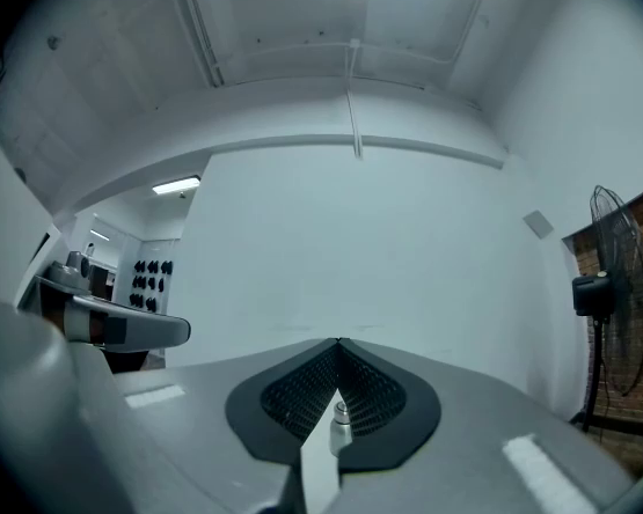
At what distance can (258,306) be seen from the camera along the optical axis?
29.29 inches

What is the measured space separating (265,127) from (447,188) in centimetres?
130.0

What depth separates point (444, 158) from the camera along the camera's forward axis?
0.981 meters

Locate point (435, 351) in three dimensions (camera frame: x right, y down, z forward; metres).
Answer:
(0.491, 0.424, 0.624)

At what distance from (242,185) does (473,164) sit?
1.654m

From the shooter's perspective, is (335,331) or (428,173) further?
(428,173)

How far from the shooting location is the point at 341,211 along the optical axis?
869mm

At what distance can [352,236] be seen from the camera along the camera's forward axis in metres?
0.820

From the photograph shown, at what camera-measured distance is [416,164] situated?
0.958m

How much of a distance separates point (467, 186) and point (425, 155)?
36.3cm

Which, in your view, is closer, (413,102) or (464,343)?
(464,343)

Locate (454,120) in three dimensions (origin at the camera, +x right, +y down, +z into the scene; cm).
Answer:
(116.5, -124.0, 106.0)

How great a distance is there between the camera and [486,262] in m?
0.729

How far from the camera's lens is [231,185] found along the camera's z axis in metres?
0.978

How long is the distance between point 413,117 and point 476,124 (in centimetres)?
80.4

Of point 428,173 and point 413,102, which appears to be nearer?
point 428,173

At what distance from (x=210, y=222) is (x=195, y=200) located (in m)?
0.247

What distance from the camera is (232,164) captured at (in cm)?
104.0

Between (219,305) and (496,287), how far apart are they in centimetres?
142.4

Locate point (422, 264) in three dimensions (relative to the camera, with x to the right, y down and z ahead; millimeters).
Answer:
(480, 37, 754)

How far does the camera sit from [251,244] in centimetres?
84.0

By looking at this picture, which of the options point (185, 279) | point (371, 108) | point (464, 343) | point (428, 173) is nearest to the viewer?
point (464, 343)

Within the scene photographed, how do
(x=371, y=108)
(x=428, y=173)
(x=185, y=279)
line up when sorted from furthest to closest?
1. (x=371, y=108)
2. (x=428, y=173)
3. (x=185, y=279)
